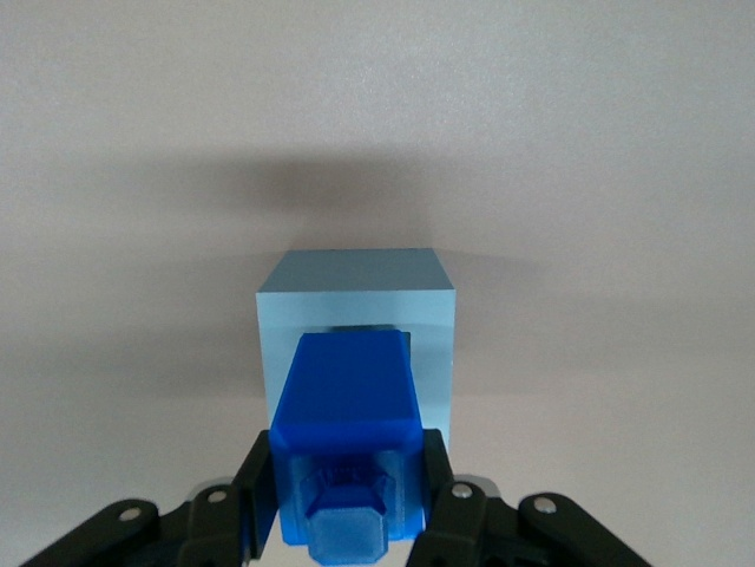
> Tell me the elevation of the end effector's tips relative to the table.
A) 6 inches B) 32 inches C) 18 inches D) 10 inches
A
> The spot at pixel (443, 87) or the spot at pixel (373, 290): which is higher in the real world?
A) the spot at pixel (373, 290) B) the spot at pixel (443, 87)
A
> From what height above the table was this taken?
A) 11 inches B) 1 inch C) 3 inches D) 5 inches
A
